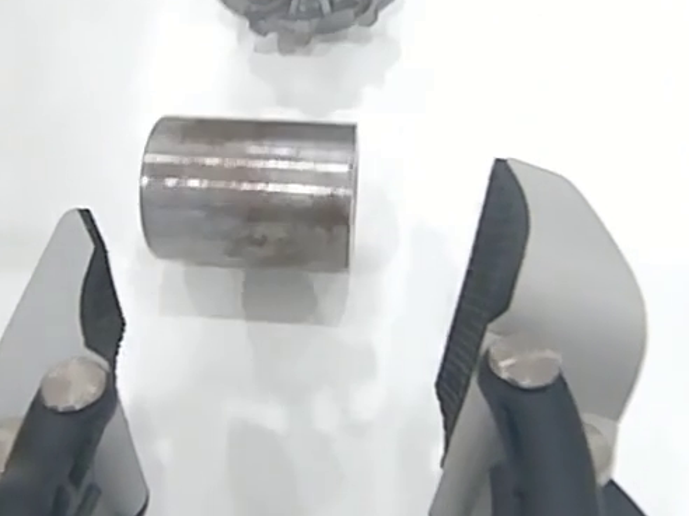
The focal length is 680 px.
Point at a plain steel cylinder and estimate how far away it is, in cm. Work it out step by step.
Pixel: (227, 193)
Edge pixels: (141, 189), (355, 198)
Apparent span = √((355 − 141)² + (198 − 189)²) = 214 px
True span ≈ 4.9 cm
Depth = focal length × true span ÷ apparent span = 680 × 4.9 ÷ 214 = 15.6 cm
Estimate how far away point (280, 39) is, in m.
0.212
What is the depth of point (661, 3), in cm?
20.3
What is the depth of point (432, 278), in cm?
18.6
